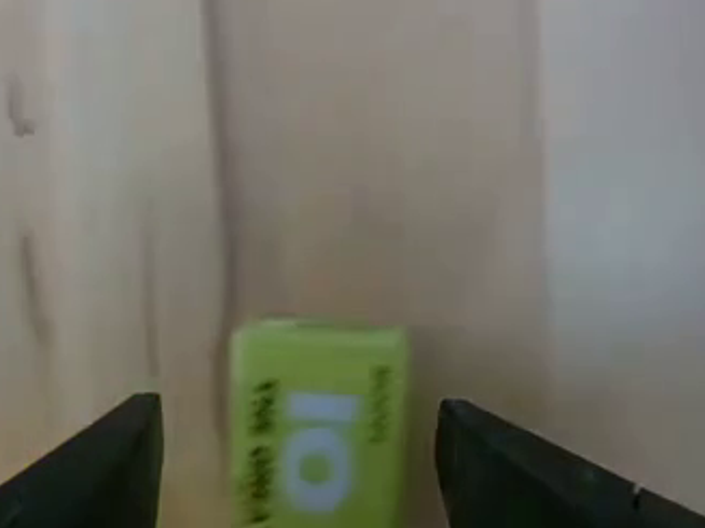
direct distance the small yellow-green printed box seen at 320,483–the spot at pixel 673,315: 65 mm
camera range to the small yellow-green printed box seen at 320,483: 110 mm
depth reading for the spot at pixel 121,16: 135 mm
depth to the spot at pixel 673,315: 125 mm
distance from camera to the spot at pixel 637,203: 126 mm
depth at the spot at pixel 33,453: 132 mm
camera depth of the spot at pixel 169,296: 133 mm
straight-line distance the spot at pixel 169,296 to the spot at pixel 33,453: 44 mm
